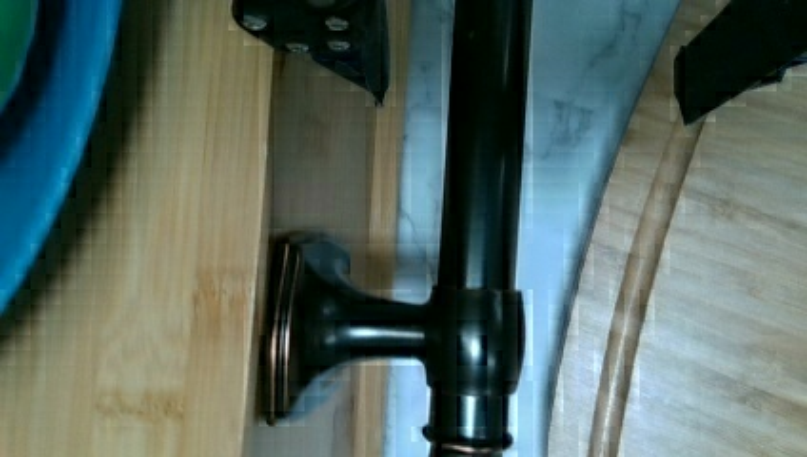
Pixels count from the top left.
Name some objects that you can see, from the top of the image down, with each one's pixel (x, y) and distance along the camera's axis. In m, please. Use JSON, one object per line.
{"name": "black metal bar", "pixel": [488, 98], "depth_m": 0.154}
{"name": "blue bowl", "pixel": [46, 124], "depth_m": 0.120}
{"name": "black metal bar", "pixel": [368, 326], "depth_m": 0.157}
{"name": "bamboo board", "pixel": [132, 334], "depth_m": 0.130}
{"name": "bamboo board", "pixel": [720, 368], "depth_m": 0.206}

